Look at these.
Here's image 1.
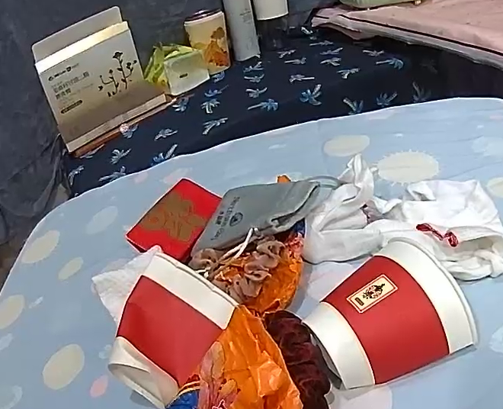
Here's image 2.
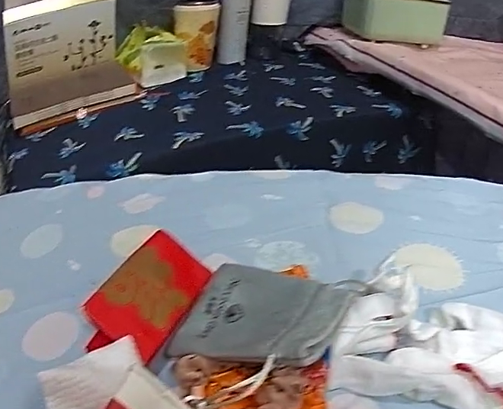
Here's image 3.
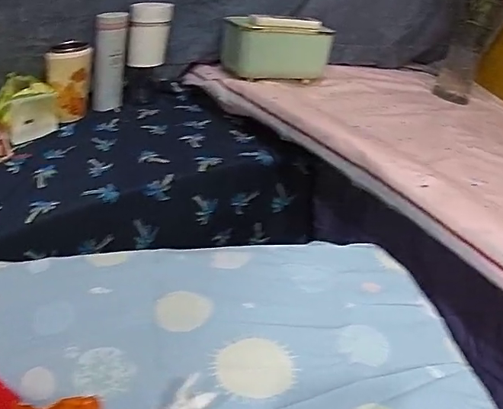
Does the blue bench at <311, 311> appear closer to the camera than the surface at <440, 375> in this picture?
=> no
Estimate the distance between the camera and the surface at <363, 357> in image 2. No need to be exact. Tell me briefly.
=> Approximately 28 cm.
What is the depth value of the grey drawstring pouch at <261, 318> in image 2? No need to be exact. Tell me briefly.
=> 27 cm, roughly.
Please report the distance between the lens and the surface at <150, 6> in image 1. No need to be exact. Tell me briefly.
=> I'd say 97 cm.
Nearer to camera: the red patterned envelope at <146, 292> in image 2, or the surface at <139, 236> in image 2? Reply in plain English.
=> The red patterned envelope at <146, 292> in image 2, by the look of it.
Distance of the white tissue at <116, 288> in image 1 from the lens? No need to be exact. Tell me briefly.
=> It's about 34 cm away.
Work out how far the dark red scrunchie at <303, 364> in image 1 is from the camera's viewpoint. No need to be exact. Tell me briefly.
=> About 26 cm from the camera.
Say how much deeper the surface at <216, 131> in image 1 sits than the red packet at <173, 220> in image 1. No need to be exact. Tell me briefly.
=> By about 33 cm.
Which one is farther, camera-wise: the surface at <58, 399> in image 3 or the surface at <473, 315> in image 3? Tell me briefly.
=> I think the surface at <473, 315> in image 3.
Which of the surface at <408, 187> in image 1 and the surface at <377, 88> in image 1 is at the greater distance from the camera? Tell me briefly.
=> The surface at <377, 88> in image 1, it's more distant.
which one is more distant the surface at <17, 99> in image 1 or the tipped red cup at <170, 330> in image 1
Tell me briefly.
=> The surface at <17, 99> in image 1, I'd say.
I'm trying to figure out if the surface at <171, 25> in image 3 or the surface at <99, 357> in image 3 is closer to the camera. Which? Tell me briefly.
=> It's the surface at <99, 357> in image 3.
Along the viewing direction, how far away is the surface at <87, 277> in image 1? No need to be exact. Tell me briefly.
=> It's roughly 47 cm from the lens.
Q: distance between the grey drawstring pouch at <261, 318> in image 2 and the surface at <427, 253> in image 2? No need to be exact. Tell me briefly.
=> approx 19 cm
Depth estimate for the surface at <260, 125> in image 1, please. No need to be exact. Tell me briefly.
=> The surface at <260, 125> in image 1 sits about 76 cm away.
